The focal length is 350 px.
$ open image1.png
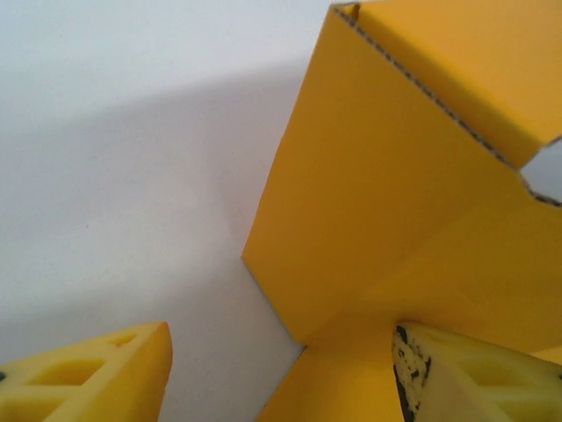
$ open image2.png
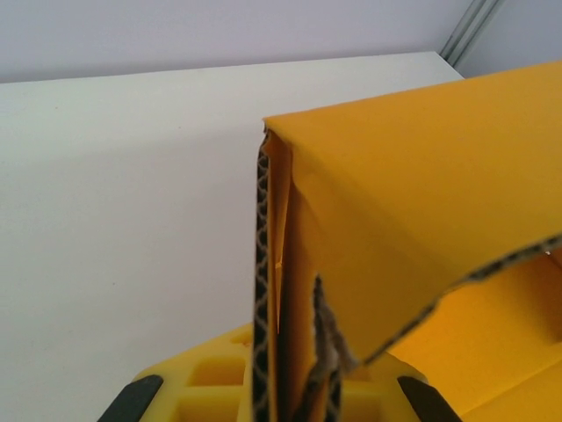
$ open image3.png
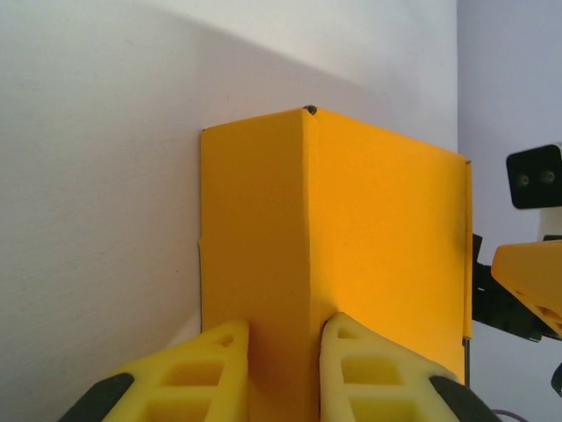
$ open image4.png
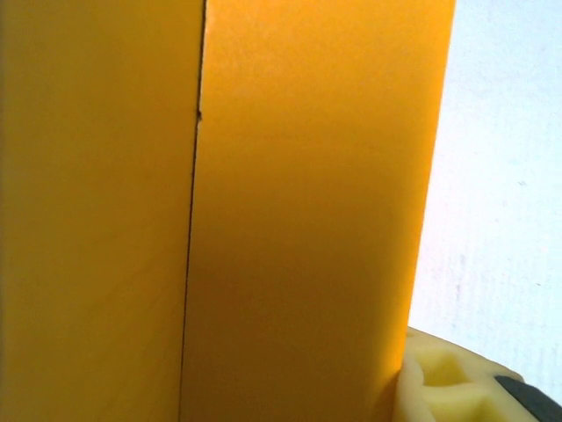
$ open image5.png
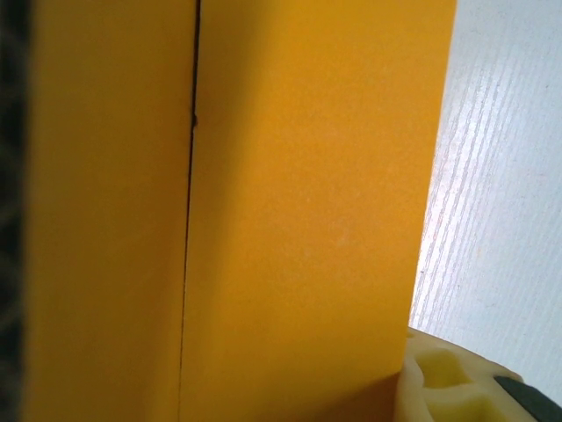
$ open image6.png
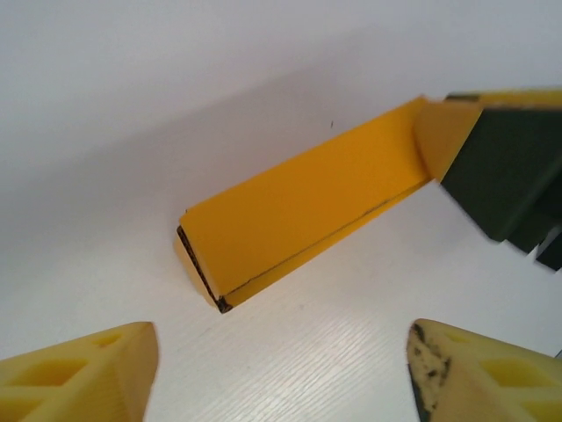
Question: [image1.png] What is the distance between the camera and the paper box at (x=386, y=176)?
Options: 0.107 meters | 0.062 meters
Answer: 0.062 meters

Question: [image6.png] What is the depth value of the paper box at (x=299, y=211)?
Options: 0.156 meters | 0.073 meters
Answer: 0.156 meters

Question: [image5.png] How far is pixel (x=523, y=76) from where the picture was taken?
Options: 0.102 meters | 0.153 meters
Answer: 0.153 meters

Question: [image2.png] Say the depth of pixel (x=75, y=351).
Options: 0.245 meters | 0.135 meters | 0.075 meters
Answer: 0.245 meters

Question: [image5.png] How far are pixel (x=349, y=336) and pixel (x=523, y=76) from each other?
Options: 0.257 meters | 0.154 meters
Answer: 0.154 meters

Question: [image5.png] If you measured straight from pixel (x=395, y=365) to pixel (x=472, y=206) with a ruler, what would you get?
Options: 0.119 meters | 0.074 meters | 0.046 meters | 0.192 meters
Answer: 0.119 meters

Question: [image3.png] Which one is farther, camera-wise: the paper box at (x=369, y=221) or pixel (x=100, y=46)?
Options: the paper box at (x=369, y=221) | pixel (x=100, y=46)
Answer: the paper box at (x=369, y=221)

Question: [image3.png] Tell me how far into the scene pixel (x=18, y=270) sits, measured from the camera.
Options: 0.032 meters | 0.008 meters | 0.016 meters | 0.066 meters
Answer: 0.066 meters

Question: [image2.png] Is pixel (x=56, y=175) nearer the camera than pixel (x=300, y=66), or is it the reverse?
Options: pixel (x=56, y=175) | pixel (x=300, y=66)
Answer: pixel (x=56, y=175)

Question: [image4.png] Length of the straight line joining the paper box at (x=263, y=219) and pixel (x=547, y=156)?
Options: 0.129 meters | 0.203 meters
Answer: 0.203 meters

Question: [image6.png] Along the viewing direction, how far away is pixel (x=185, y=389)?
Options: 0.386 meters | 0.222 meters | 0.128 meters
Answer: 0.222 meters

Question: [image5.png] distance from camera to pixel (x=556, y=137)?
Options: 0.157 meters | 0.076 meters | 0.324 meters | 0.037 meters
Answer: 0.157 meters

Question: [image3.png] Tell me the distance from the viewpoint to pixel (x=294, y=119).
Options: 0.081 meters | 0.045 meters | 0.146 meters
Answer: 0.081 meters

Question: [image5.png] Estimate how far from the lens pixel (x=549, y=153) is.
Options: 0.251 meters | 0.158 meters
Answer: 0.158 meters

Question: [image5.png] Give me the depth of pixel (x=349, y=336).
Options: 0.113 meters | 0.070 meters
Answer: 0.070 meters

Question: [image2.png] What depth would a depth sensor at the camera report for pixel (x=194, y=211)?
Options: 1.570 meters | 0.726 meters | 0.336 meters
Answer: 0.336 meters

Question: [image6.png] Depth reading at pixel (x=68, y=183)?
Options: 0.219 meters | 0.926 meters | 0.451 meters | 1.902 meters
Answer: 0.219 meters

